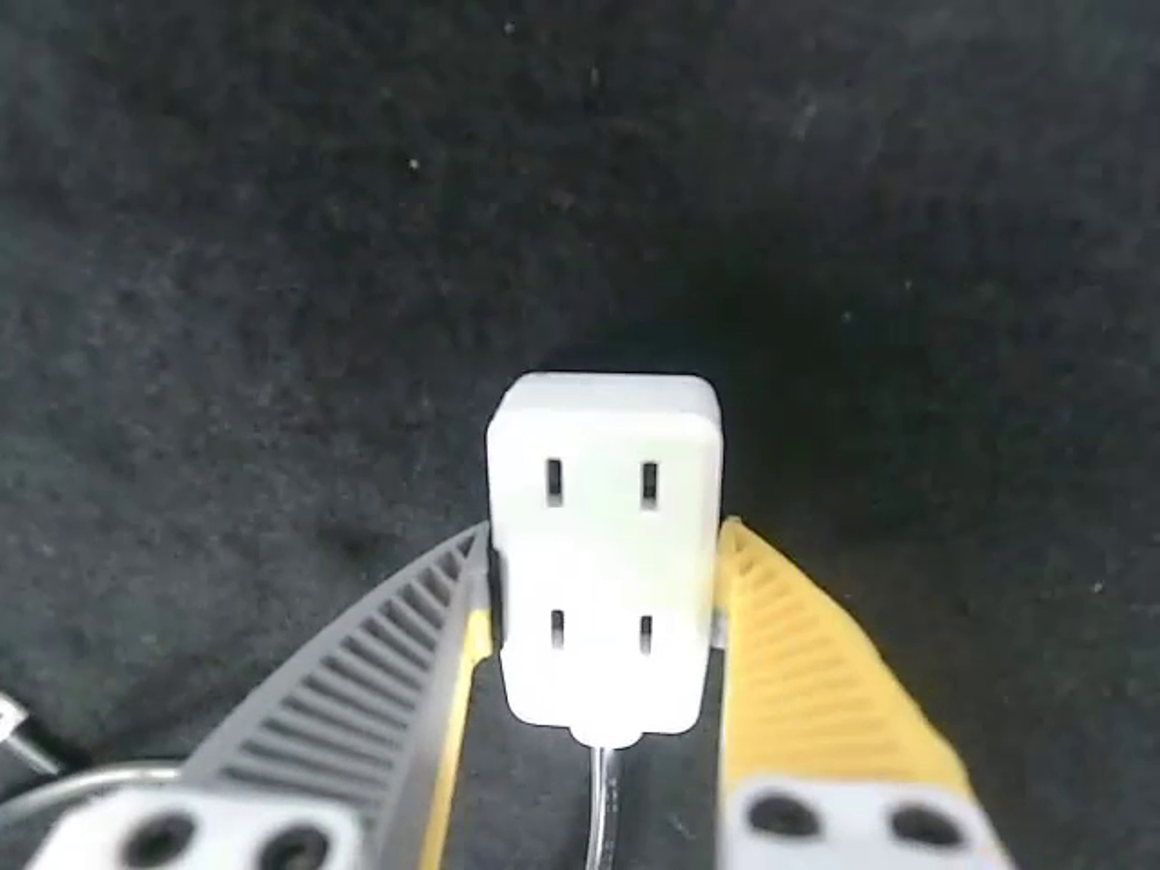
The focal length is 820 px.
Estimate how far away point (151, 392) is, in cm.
13.2
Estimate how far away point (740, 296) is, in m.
0.12
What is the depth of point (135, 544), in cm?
14.1
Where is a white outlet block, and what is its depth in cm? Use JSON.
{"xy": [606, 526], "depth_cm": 10.8}
